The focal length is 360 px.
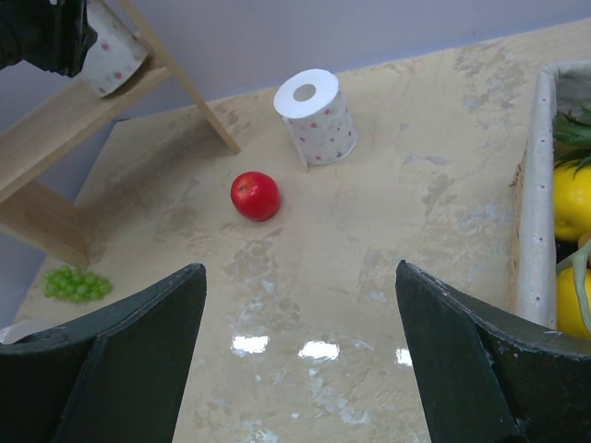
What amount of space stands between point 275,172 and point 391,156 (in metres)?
0.208

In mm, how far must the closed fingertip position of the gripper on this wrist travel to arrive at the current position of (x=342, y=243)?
394

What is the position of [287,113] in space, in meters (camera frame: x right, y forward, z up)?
(-0.023, 0.549, 0.171)

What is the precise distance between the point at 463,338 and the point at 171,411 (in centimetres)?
8.8

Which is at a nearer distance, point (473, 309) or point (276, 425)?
point (473, 309)

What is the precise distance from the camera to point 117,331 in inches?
3.13

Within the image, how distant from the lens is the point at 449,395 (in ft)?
0.315

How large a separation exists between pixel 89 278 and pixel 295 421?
465 millimetres

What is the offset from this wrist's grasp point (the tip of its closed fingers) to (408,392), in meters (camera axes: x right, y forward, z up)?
(0.122, 0.261, -0.171)

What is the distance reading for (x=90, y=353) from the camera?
0.227 ft

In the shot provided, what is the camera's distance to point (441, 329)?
100mm

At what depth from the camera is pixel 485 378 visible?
77 mm

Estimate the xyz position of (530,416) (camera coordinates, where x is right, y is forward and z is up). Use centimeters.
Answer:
(4.1, 6.4, -3.4)

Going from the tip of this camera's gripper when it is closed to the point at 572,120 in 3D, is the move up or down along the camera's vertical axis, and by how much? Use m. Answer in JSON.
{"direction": "up", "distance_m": 0.125}

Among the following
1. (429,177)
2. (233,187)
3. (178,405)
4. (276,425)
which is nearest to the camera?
(178,405)

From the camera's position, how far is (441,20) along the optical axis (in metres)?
0.632

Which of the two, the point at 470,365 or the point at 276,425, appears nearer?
the point at 470,365

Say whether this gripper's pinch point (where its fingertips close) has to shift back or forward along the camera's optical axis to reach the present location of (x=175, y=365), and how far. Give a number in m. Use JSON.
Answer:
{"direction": "back", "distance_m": 0.035}

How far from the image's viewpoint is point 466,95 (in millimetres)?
591

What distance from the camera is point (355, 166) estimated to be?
60.0 centimetres

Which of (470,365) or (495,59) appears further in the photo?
(495,59)

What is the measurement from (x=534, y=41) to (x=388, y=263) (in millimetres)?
457

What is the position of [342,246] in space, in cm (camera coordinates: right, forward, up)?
(5.8, 53.6, -2.9)

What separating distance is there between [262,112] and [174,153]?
0.219 metres

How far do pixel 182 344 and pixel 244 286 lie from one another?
1.473ft

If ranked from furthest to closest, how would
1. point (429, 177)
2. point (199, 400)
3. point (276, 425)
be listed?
point (429, 177)
point (199, 400)
point (276, 425)

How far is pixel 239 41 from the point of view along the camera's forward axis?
0.730m
